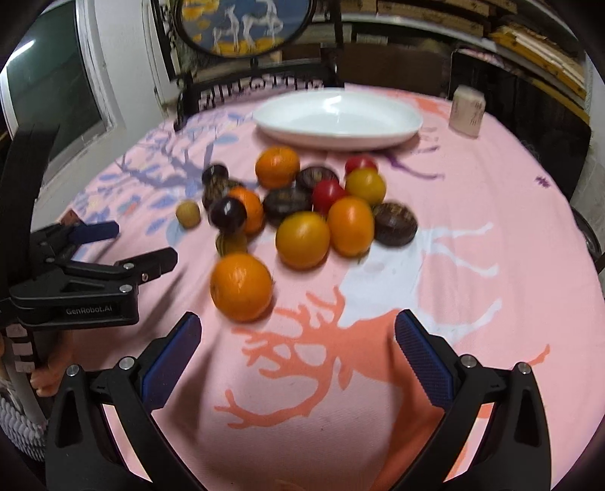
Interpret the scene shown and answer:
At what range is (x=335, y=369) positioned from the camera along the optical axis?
4.59 inches

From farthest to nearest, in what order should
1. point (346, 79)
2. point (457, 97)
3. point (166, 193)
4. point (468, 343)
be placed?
point (346, 79)
point (457, 97)
point (166, 193)
point (468, 343)

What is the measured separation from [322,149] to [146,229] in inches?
8.94

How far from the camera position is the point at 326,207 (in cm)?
18.2

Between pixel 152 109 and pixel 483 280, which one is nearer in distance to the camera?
pixel 483 280

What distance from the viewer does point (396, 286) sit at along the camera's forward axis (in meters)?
0.148

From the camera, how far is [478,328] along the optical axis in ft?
0.380

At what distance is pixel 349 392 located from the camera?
106 millimetres

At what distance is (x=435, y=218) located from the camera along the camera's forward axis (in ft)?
0.611

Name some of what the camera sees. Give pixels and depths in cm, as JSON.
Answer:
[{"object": "cloth", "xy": [473, 302], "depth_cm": 12.9}]

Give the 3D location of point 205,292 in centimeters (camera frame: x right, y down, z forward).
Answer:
(-6.8, 3.4, 15.7)

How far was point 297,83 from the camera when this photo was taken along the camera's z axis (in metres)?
0.444

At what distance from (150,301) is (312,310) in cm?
12.8

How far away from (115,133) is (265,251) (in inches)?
53.41

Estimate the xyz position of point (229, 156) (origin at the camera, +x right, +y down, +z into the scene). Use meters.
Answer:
(-0.093, -0.119, 0.283)

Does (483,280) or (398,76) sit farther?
(398,76)

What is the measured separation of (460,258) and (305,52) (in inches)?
49.34

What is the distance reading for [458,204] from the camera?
0.638 ft
